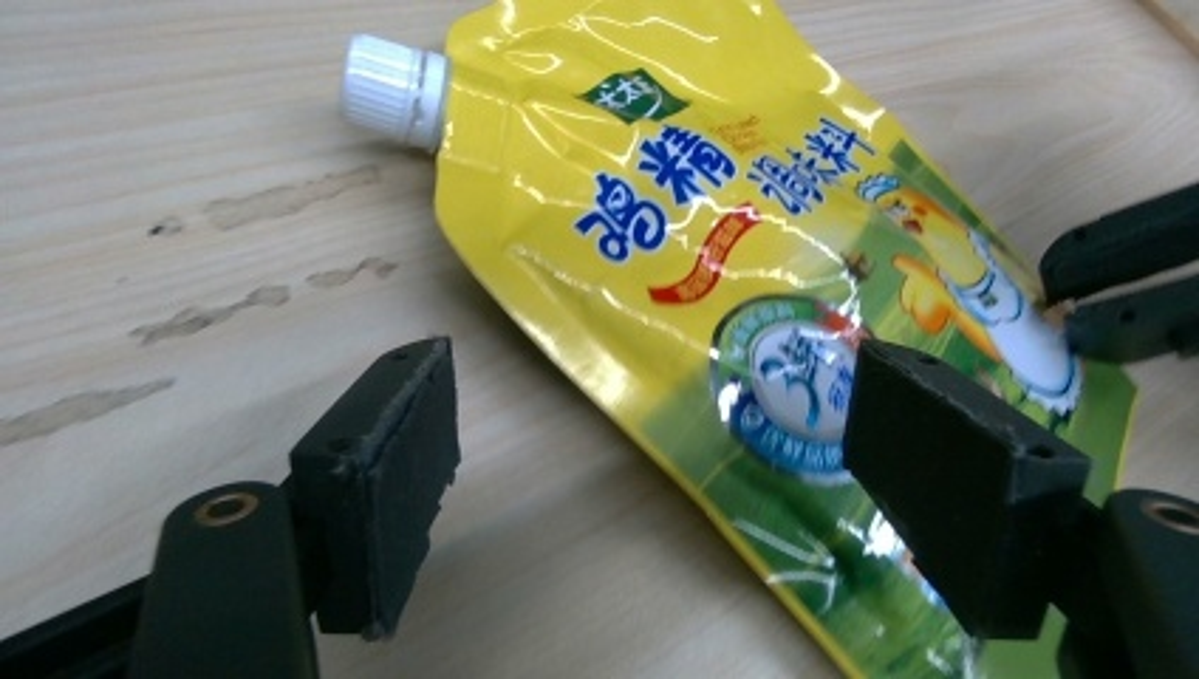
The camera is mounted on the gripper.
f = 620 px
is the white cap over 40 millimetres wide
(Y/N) N
